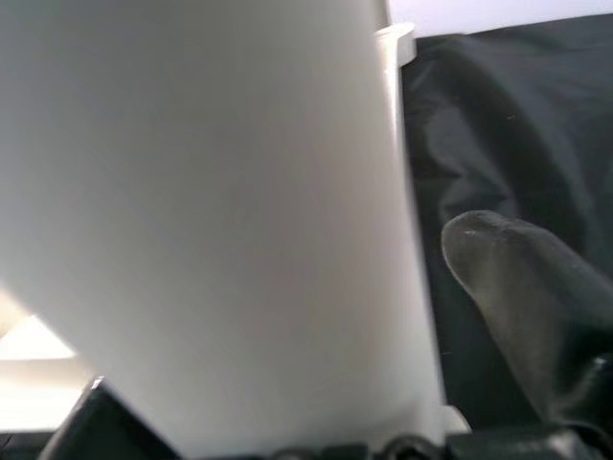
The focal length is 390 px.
checking depth order, point (326, 156) or point (494, 218) nearer the camera?
Answer:
point (326, 156)
Measure point (228, 388) to point (133, 400), straight line. Measure in centimeters. Leave out the unit.
Answer:
1.9
Checking: how far is point (133, 400) from my camera right now (centimeters)? Leave out the unit.
Answer:
7.1
In this image, is point (223, 360) over 15 centimeters away from the camera?
Answer:
no
What is the depth value of point (168, 420) (centimeters)? Leave out the unit.
Answer:
7.1
I need the actual distance from point (409, 440) to point (326, 156), not the on-screen one. Measure in centimeters. Leave out the unit.
Answer:
4.5
In this picture, how far from the camera is point (409, 440) (centimeters)? Leave out the unit.
Answer:
5.7
how far between point (494, 218) and point (168, 420)
Measure in centimeters. Leave out the unit.
Answer:
8.2
